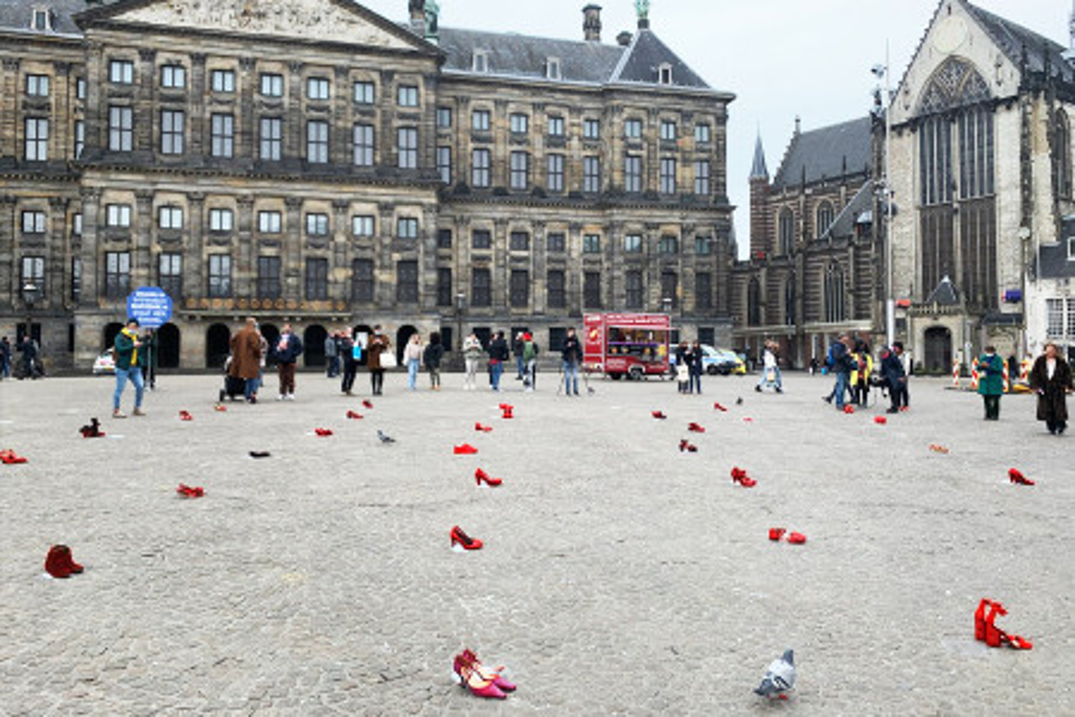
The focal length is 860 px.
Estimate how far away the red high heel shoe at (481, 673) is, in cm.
397.5
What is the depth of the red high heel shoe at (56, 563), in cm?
548.0
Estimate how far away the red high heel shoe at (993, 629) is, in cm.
459.4
